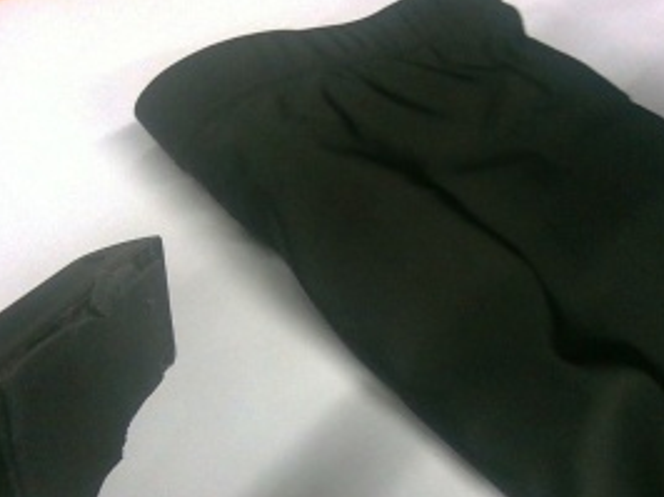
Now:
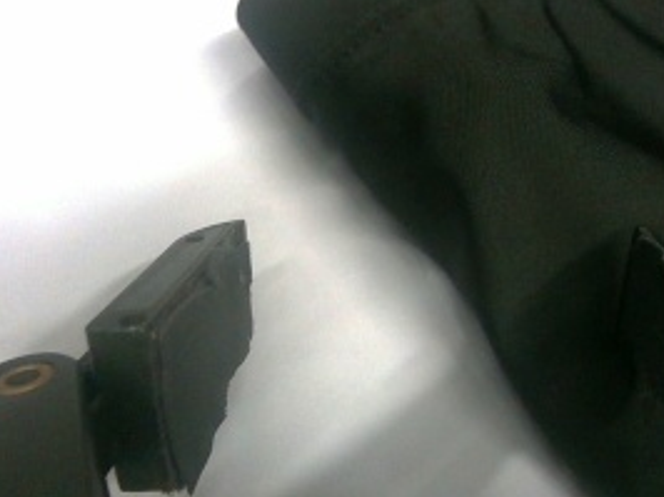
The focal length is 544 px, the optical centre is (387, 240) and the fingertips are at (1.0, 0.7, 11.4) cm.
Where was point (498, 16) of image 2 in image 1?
[292, 99]
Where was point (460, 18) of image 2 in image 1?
[267, 103]
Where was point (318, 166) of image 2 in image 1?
[196, 201]
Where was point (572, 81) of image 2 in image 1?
[347, 133]
